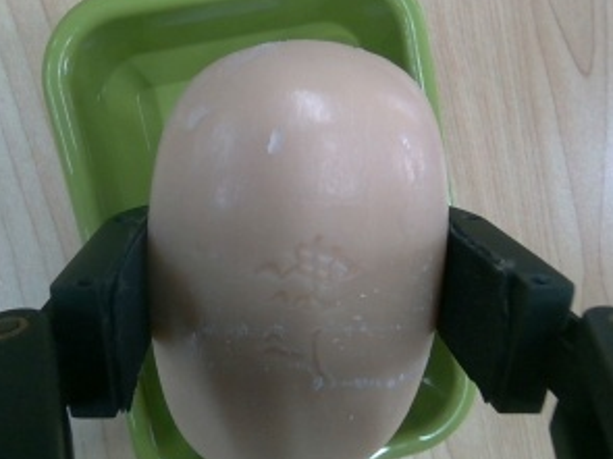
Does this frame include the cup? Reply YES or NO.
NO.
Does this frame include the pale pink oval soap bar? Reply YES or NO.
YES.
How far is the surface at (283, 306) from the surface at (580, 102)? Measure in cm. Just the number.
13.9
